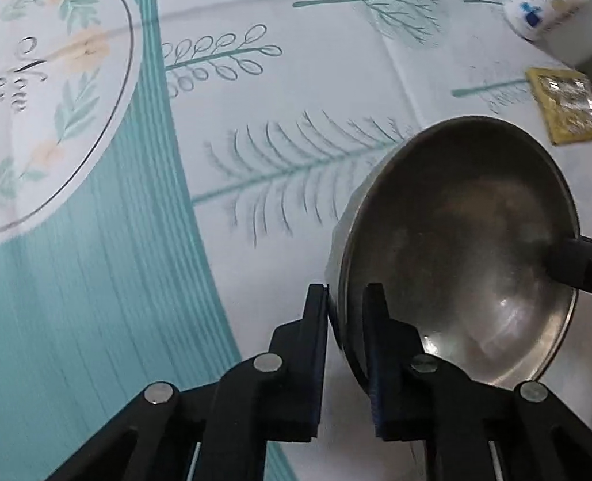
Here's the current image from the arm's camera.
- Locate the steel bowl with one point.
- [456, 248]
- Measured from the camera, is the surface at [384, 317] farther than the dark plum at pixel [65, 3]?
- not in the image
